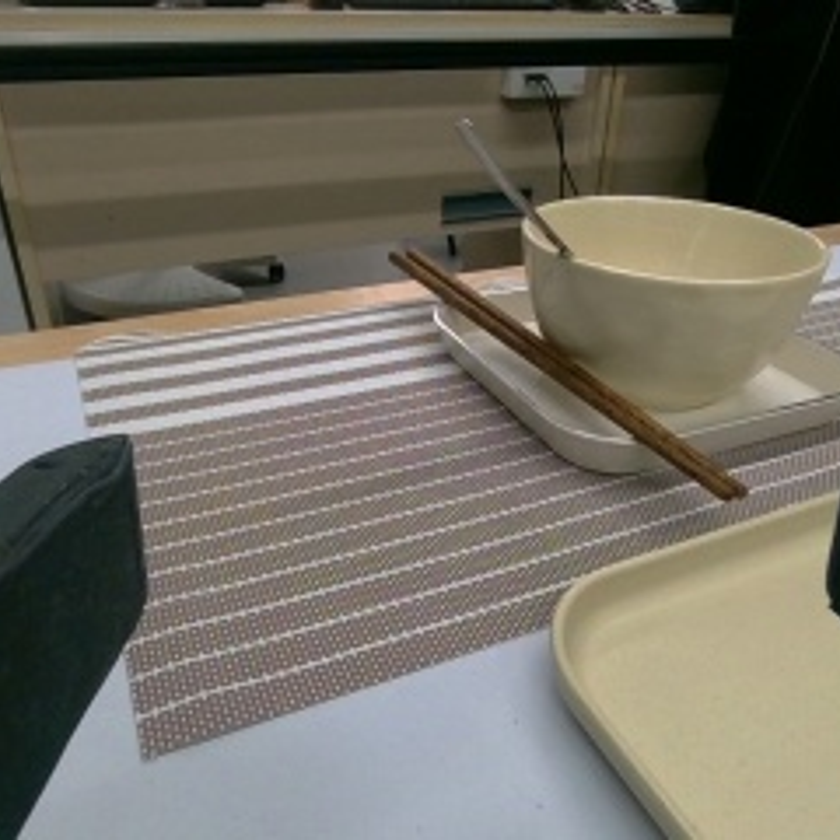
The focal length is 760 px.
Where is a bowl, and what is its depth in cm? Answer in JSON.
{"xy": [673, 302], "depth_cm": 26.6}
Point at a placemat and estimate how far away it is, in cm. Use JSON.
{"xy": [372, 526], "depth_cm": 25.0}
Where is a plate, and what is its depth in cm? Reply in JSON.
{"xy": [806, 372], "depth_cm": 33.7}
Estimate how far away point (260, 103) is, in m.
1.300
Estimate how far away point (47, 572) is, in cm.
7.0
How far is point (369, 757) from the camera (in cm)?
17.5
